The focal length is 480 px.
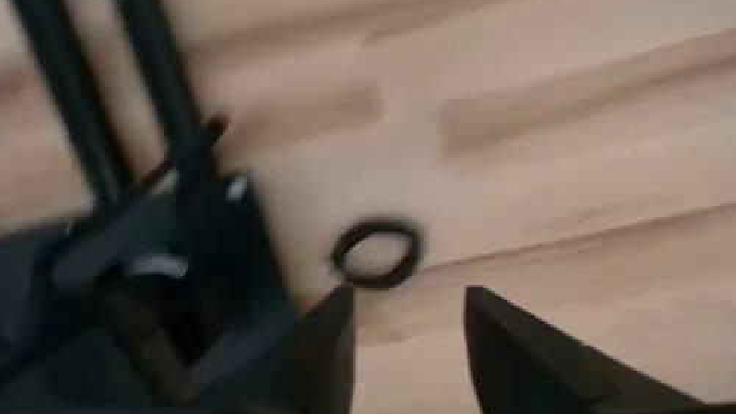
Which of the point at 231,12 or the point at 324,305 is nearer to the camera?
the point at 324,305

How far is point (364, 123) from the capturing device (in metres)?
0.276

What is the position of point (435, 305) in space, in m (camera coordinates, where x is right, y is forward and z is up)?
(0.043, 0.302, -0.063)

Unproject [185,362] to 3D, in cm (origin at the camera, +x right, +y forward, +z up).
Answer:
(-8.5, 21.9, -7.3)

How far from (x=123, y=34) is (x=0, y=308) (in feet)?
0.637

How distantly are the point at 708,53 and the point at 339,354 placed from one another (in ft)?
0.897

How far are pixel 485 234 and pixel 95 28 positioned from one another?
0.250 meters

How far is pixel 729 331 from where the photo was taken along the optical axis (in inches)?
11.45

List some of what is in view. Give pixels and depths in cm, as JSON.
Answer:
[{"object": "black spring keychain", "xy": [376, 255], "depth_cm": 29.6}]

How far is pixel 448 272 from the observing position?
29.5cm

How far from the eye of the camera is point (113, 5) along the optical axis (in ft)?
0.841

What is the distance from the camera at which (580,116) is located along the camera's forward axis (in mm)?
265

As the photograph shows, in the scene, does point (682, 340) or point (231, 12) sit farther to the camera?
point (682, 340)

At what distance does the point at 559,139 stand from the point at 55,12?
0.282 metres

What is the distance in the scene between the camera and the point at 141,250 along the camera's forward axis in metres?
0.271

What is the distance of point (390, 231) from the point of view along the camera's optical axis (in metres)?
0.288

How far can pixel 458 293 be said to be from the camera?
0.979 ft

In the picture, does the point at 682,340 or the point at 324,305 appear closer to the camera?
the point at 324,305
